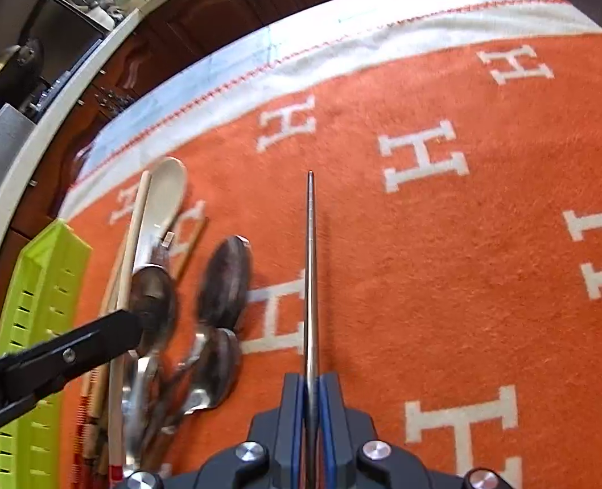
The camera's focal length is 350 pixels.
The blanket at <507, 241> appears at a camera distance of 13.7 centimetres.
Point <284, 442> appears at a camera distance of 7.6 centimetres.
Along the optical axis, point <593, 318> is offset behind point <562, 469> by 2.2 centimetres.
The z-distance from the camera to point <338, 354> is 14.7 centimetres.
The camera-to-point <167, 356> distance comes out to 19.2 centimetres.
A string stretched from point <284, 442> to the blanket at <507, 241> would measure 12.6 centimetres.
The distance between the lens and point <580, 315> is 10.6 centimetres.
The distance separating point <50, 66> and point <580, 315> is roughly 122.3 centimetres.
